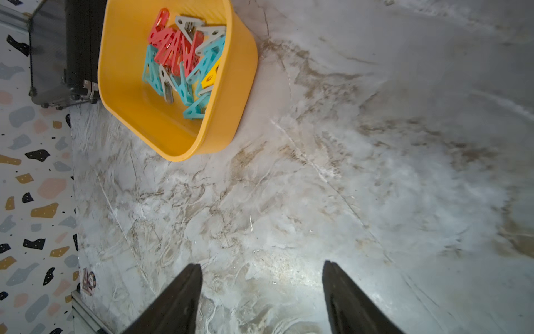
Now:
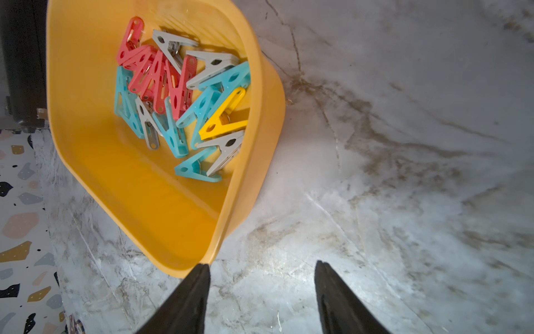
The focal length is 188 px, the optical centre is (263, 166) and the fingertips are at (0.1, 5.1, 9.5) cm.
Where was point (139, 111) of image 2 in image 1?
[161, 75]
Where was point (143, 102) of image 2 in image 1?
[164, 67]
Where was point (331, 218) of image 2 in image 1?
[286, 133]
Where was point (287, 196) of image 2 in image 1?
[258, 124]
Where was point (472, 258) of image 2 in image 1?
[365, 143]
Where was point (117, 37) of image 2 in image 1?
[150, 23]
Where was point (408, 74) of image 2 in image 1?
[328, 31]
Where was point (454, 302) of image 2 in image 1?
[357, 176]
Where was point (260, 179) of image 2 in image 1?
[239, 110]
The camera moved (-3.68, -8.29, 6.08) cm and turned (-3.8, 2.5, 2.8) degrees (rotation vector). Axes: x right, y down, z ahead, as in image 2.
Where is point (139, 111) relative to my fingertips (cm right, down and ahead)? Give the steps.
In image 1: (161, 75)
Lens distortion: small, but non-square pixels can throw off triangulation
Estimated depth ≈ 20.5 cm
Right of the camera ≈ -13.5 cm
Down from the camera ≈ -5.6 cm
Offset = (right, down, depth) - fingertips = (-13.5, -5.6, 20.5) - (0.1, 5.1, 9.5) = (-13.6, -10.7, 11.0) cm
Between the fingers? no
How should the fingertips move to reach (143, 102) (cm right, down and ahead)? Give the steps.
In image 1: (164, 67)
Lens distortion: small, but non-square pixels can throw off triangulation
Estimated depth ≈ 20.1 cm
Right of the camera ≈ -12.9 cm
Down from the camera ≈ -6.4 cm
Offset = (right, down, depth) - fingertips = (-12.9, -6.4, 20.1) - (0.1, 5.1, 9.5) = (-13.0, -11.5, 10.6) cm
Between the fingers? no
